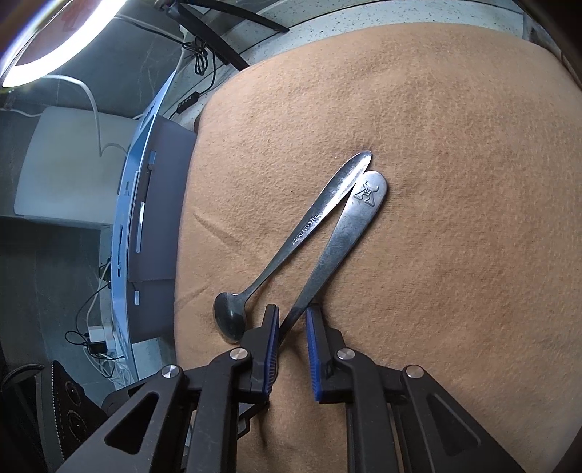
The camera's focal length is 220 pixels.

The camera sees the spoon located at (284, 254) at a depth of 128 mm.
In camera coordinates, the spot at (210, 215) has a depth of 170 mm.
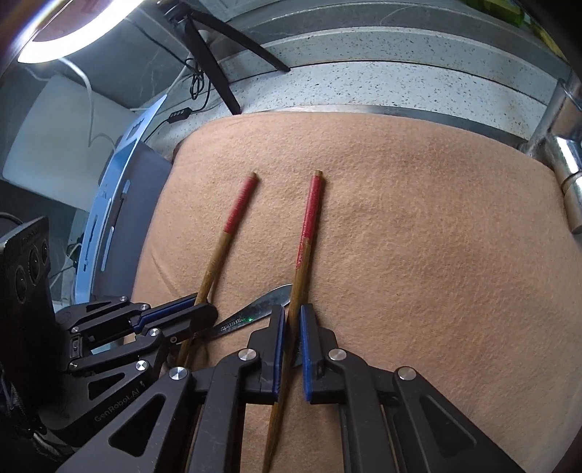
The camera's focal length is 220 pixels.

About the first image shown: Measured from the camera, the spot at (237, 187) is 154 mm away.
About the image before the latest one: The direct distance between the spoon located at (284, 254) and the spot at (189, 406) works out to 92 mm.
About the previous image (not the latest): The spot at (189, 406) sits 63 mm from the camera.
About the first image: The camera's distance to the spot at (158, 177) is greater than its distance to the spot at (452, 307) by 113 mm.
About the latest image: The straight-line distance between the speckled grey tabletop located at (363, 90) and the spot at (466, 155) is 146 mm.
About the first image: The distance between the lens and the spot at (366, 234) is 103 mm.
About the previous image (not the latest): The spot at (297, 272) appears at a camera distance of 124 mm.
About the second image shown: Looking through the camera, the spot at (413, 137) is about 111 mm away.
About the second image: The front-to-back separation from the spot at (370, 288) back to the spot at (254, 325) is 26 mm.
